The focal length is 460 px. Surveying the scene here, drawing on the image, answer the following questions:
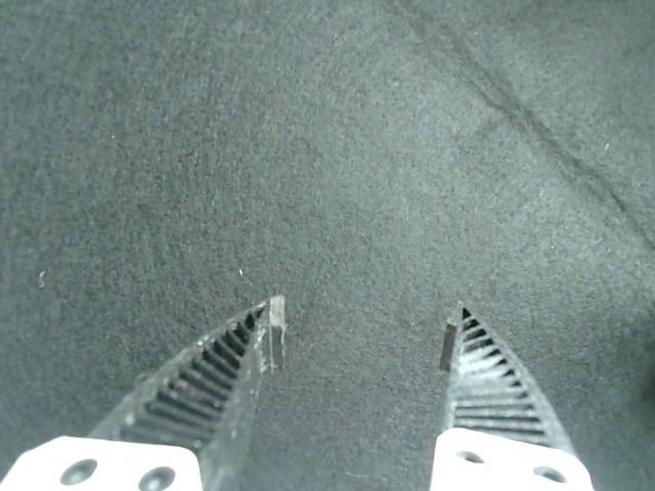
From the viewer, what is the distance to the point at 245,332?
0.11m

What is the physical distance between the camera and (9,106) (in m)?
0.21

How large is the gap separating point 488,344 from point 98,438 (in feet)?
0.27

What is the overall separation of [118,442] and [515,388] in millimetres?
75

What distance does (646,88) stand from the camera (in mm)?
248

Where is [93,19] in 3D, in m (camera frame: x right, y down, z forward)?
(-0.113, -0.110, 0.224)

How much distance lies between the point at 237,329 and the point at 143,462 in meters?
0.04

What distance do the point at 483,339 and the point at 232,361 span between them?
0.190 feet

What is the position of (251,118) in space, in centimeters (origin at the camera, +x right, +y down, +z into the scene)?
(-4.0, -6.7, 23.7)

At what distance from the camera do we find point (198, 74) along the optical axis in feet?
0.76

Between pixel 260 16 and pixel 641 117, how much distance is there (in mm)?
208

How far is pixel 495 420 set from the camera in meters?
0.09

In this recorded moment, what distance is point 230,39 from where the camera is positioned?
0.23m

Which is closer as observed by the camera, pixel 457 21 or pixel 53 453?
pixel 53 453

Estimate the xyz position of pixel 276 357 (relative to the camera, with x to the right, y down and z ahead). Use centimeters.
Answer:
(-1.4, 3.0, 12.8)

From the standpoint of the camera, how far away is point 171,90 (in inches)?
9.10

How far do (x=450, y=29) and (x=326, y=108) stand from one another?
0.263ft

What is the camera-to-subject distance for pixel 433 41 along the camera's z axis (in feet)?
0.81

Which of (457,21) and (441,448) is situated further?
(457,21)

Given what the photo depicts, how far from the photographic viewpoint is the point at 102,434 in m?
0.08
